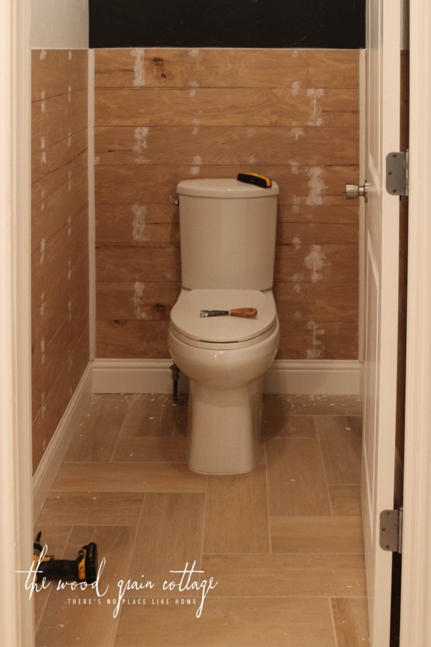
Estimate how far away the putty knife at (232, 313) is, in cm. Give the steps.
Opposite edges: (200, 313), (257, 313)
Physical size parallel to the image plane ≈ 19.3 cm
Size in the image = 257 − 200 = 57 px
Focal length ≈ 840 px
Depth = focal length × physical size / size in the image = 840 × 19.3 / 57 = 284.4 cm
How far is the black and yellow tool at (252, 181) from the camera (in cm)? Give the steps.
Opposite edges: (237, 175), (271, 184)
Physical size parallel to the image plane ≈ 13.5 cm
Size in the image = √((271 − 237)² + (184 − 175)²) = 35 px
Depth = focal length × physical size / size in the image = 840 × 13.5 / 35 = 324.0 cm
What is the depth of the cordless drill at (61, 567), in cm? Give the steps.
Opposite edges: (33, 558), (98, 558)
Physical size parallel to the image plane ≈ 16.8 cm
Size in the image = 98 − 33 = 65 px
Depth = focal length × physical size / size in the image = 840 × 16.8 / 65 = 217.1 cm
